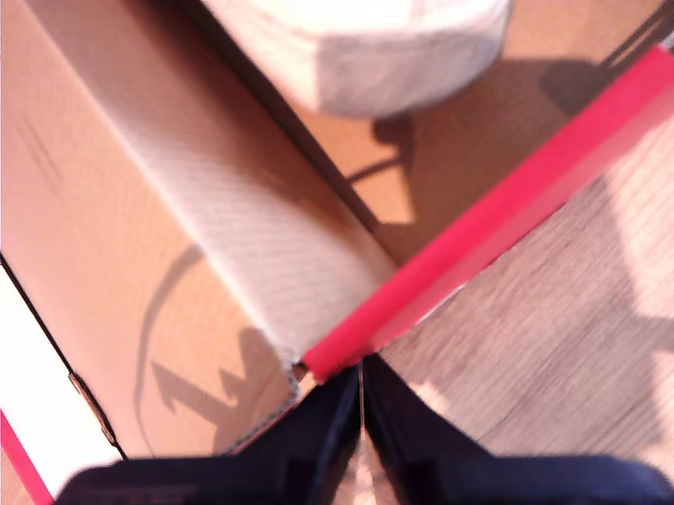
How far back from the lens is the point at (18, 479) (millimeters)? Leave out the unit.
299
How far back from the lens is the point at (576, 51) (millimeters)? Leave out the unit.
177
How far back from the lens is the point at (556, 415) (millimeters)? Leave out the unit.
184
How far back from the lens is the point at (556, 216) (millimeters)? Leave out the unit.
182
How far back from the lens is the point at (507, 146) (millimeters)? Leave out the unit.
187
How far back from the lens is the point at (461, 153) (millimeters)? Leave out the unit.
194
